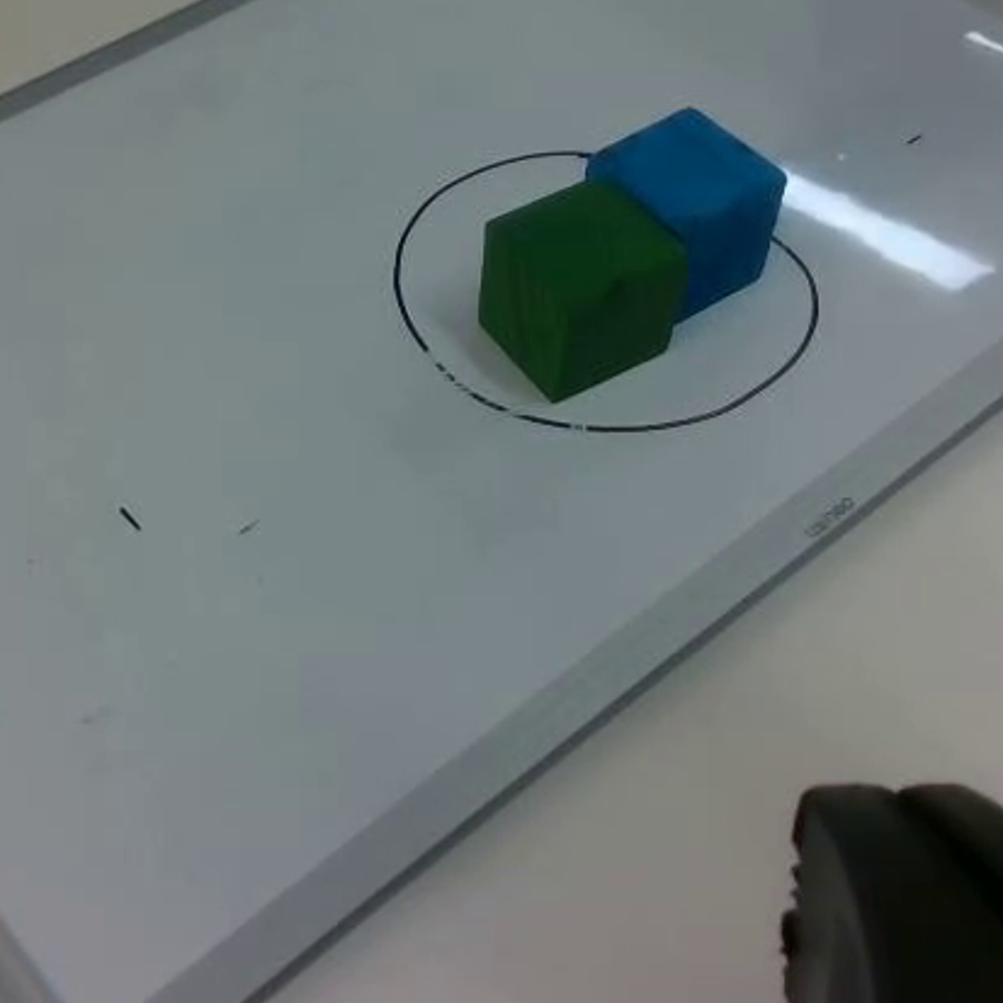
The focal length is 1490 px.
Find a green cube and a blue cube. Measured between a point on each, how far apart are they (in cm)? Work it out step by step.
Green cube: pixel (581, 270), depth ≈ 49.7 cm
Blue cube: pixel (705, 185), depth ≈ 52.1 cm
Difference in the image plane ≈ 5.7 cm
Depth difference = 52.1 − 49.7 = 2.4 cm
Total distance = √(difference in the image plane² + depth difference²) = √(5.7² + 2.4²) = 6.2 cm
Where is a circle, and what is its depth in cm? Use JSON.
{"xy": [501, 404], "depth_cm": 52.8}
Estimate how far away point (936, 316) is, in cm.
54.8
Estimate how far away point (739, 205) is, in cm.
51.9
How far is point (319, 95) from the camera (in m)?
0.656
